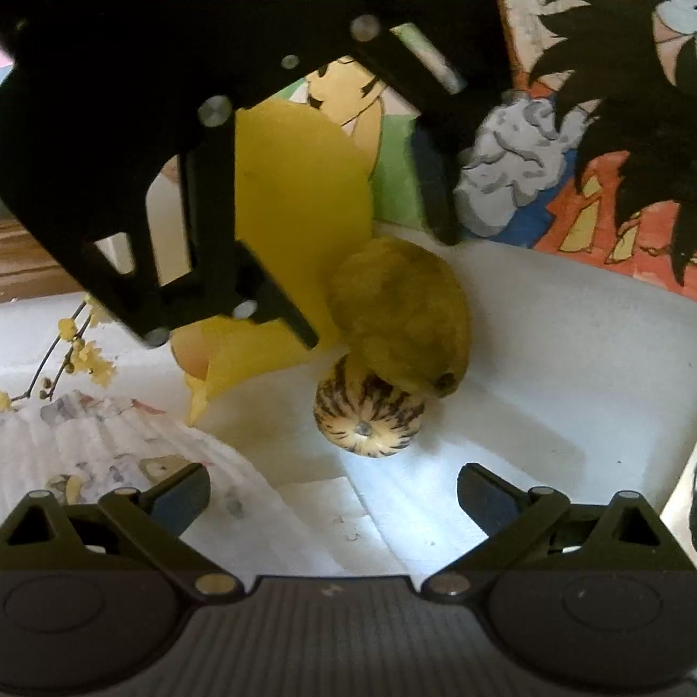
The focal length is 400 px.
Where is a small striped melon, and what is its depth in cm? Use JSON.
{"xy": [368, 421], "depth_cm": 17.1}
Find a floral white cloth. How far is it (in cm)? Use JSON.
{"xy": [35, 472], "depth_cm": 14.0}
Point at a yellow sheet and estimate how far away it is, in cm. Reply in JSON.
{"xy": [297, 215], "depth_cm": 15.6}
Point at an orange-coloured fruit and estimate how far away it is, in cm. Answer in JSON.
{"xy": [190, 357], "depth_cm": 20.8}
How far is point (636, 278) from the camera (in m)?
0.09
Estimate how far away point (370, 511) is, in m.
0.20
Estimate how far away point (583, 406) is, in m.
0.11
